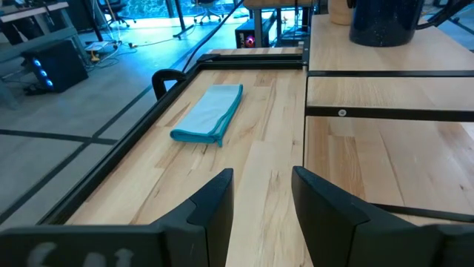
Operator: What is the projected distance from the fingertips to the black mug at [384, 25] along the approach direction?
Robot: approx. 27 centimeters
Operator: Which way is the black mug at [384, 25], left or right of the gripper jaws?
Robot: right
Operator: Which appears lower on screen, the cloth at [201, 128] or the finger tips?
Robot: the finger tips
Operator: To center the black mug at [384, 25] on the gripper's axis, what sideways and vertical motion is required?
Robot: right: 19 centimeters, then up: 9 centimeters
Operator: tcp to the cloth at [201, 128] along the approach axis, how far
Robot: approx. 34 centimeters
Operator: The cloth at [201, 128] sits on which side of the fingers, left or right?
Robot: left
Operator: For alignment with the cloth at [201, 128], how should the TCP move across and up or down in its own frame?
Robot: left: 8 centimeters, then down: 9 centimeters
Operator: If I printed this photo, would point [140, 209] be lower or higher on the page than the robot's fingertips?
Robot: lower
